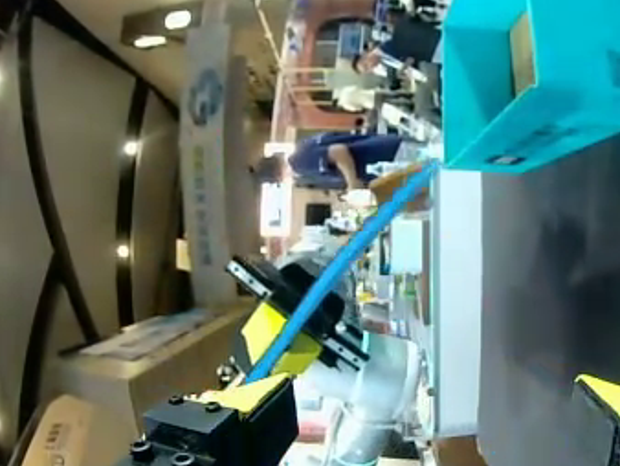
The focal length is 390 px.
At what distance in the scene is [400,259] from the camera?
143.9cm

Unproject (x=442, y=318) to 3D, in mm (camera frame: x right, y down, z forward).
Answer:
(447, 295, 1242)

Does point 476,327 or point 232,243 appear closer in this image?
point 476,327

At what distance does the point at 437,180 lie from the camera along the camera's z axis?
129.6 cm

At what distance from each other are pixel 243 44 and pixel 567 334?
22.904 feet

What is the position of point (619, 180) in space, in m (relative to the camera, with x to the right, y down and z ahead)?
(0.324, -0.061, 0.313)

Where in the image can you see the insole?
[353, 259]

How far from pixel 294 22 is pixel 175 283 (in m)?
5.331

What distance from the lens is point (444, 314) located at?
1241 mm

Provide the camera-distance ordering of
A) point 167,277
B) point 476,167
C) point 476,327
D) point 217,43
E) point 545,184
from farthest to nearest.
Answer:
point 167,277 → point 217,43 → point 476,327 → point 476,167 → point 545,184

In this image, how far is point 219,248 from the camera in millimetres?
7056

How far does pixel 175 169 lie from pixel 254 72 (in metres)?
2.432

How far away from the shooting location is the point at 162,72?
21.115 ft

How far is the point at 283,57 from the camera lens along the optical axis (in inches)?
249.68

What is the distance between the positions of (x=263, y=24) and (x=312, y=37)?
91.2 centimetres

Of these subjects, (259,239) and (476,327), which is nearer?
(476,327)

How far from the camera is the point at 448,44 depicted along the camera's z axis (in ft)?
2.019

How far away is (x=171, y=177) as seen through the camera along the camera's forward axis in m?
7.406
